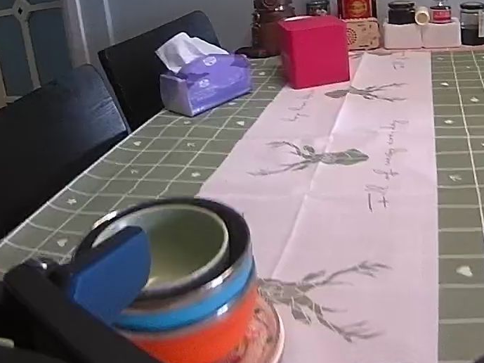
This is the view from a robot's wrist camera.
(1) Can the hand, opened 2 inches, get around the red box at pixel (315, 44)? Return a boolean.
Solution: false
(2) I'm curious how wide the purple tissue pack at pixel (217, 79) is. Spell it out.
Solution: four inches
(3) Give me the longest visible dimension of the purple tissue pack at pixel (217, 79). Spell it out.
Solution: seven inches
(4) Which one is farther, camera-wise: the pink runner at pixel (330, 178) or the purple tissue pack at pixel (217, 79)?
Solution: the purple tissue pack
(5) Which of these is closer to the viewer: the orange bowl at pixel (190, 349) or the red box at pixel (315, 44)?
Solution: the orange bowl
